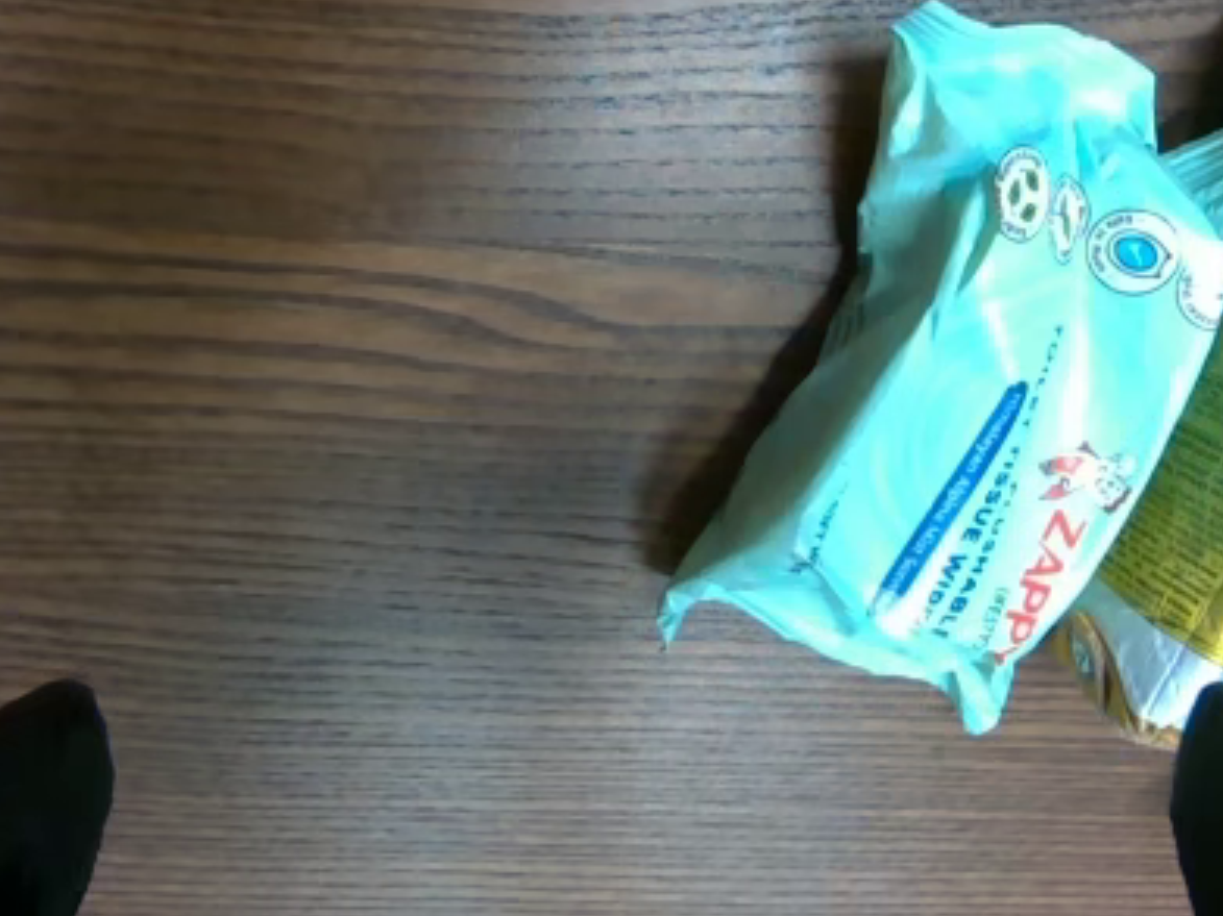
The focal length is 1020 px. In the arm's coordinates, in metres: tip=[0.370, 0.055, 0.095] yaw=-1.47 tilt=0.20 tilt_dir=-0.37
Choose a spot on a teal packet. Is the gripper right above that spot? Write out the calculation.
Teal packet: at (955, 454)
Going straight down, the gripper lands at: (568, 407)
Gap right in the picture ≈ 0.063 m
Gap up in the picture ≈ 0.001 m
Picture right, in the arm's axes = (cos(yaw), sin(yaw)) = (cos(-1.47), sin(-1.47)) = (0.101, -0.995)
Picture up, in the arm's axes = (-sin(yaw), cos(yaw)) = (0.995, 0.101)
Move = gap right · picture right + gap up · picture up = 0.063 · (0.101, -0.995) + 0.001 · (0.995, 0.101) = (0.007, -0.063) m
Target = tip + move = (0.370, 0.055) + (0.007, -0.063) = (0.377, -0.008) m
Length of the move = √(0.007² + (-0.063)²) = 0.063 m
Lined up (within 0.02 m)? 0.063 ≥ 0.02, so no
